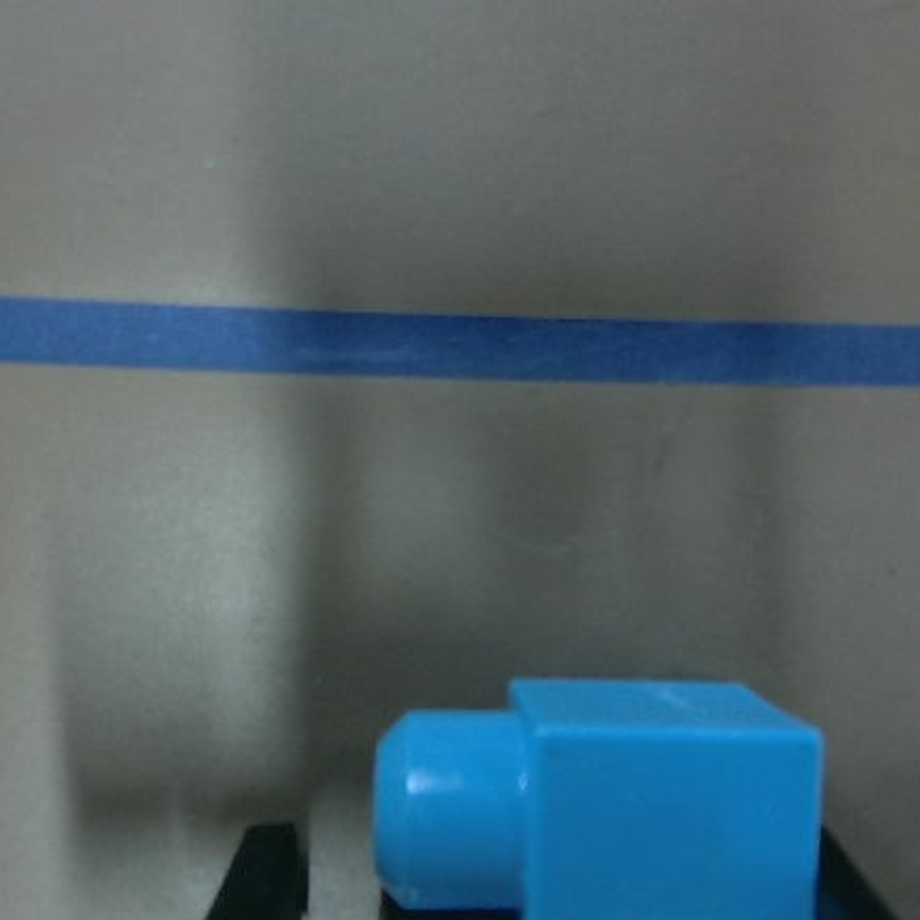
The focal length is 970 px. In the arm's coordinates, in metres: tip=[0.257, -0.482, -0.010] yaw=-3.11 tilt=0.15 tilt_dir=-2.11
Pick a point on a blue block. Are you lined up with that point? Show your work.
Blue block: at (639, 818)
Where the gripper would land: (545, 857)
Gap right in the image ≈ 0.008 m
Gap up in the image ≈ 0.018 m
Image right, in the arm's axes = (cos(yaw), sin(yaw)) = (cos(-3.11), sin(-3.11)) = (-1.000, -0.032)
Image up, in the arm's axes = (-sin(yaw), cos(yaw)) = (0.032, -1.000)
Move = gap right * image right + gap up * image up = 0.008 * (-1.000, -0.032) + 0.018 * (0.032, -1.000) = (-0.007, -0.018) m
New position = tip + move = (0.257, -0.482) + (-0.007, -0.018) = (0.250, -0.500) m
Distance to move = sqrt((-0.007)^2 + (-0.018)^2) = 0.019 m
Lined up (within 0.02 m)? 0.019 < 0.02, so yes
